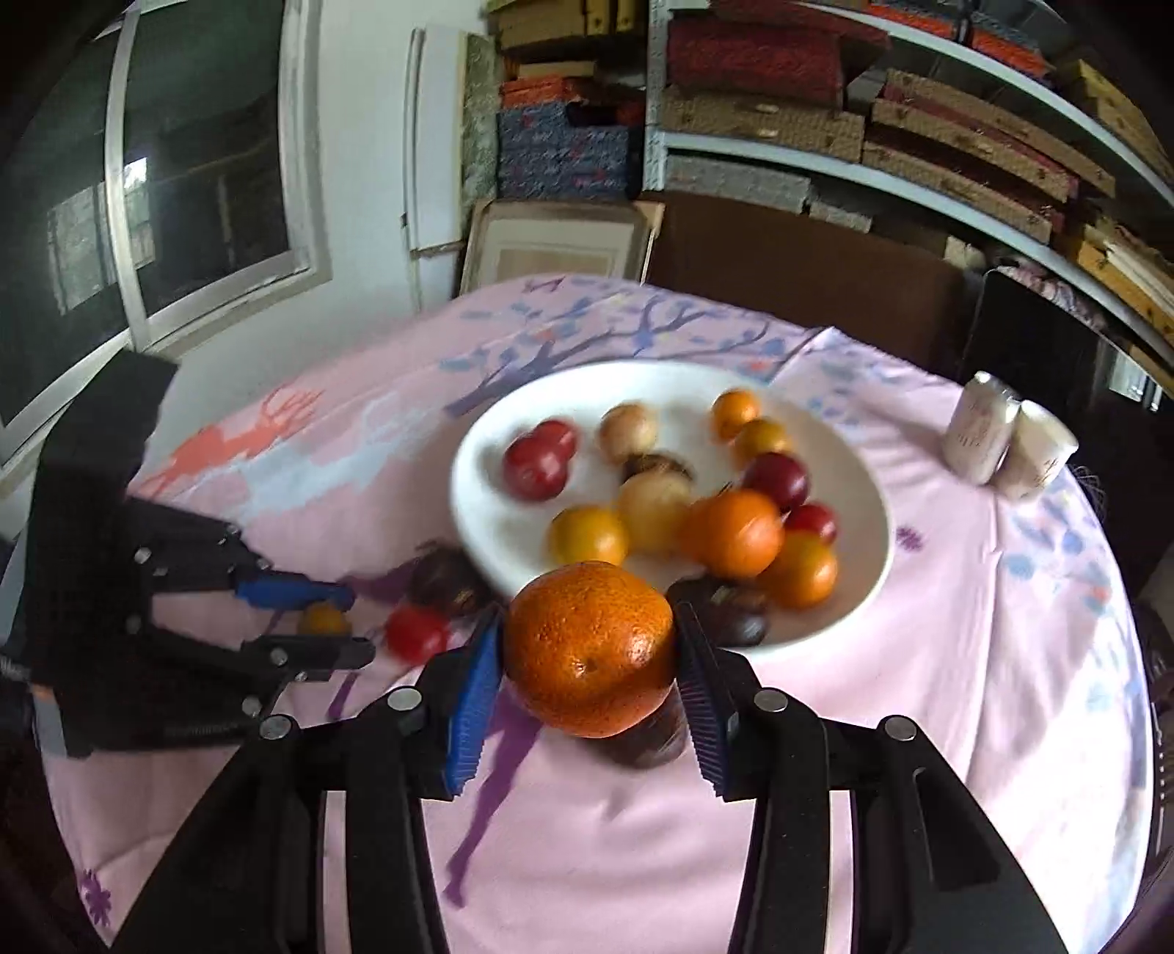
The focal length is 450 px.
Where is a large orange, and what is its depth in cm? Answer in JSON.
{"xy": [590, 648], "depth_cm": 10.0}
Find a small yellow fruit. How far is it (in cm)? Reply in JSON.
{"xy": [322, 621], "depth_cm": 17.1}
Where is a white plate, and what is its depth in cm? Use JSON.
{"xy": [873, 543], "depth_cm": 21.2}
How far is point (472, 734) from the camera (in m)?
0.079
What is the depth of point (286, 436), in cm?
32.1
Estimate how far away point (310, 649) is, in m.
0.151
